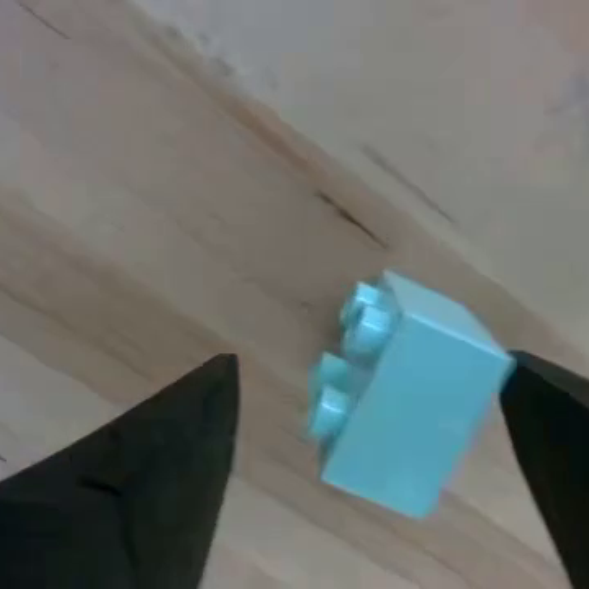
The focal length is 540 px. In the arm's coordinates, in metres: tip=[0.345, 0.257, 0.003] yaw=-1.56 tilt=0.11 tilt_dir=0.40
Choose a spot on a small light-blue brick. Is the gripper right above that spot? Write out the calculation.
Small light-blue brick: pixel (401, 393)
Going straight down, the gripper lands at: (384, 382)
Gap right in the picture ~ 0.001 m
Gap up in the picture ~ 0.010 m (measured in the arm's xy plane; from this camera angle, the point appears below the landing spot)
Picture right, in the arm's axes = (cos(yaw), sin(yaw)) = (cos(-1.56), sin(-1.56)) = (0.011, -1.000)
Picture up, in the arm's axes = (-sin(yaw), cos(yaw)) = (1.000, 0.011)
Move = gap right * picture right + gap up * picture up = 0.001 * (0.011, -1.000) + 0.010 * (1.000, 0.011) = (0.010, -0.001) m
Goal = tip + move = (0.345, 0.257) + (0.010, -0.001) = (0.355, 0.256) m
Length of the move = sqrt(0.010**2 + (-0.001)**2) = 0.010 m
Lined up (within 0.02 m)? 0.010 < 0.02, so yes
